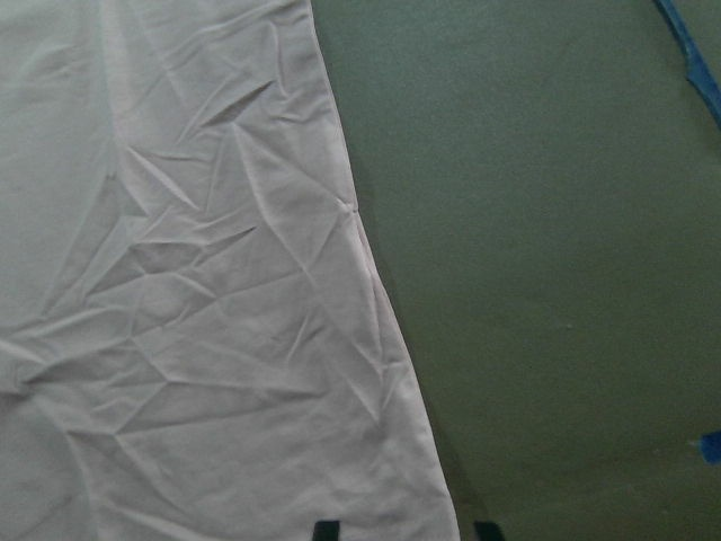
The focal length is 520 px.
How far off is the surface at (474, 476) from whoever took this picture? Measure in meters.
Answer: ~0.195 m.
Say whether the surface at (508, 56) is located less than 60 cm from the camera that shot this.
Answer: Yep.
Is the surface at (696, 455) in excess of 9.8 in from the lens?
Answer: Nope.
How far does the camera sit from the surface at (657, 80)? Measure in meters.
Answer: ~0.220 m.
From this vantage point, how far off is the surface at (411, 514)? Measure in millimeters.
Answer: ~194 mm.
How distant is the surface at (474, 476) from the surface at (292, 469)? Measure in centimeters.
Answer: ~7.1 cm.
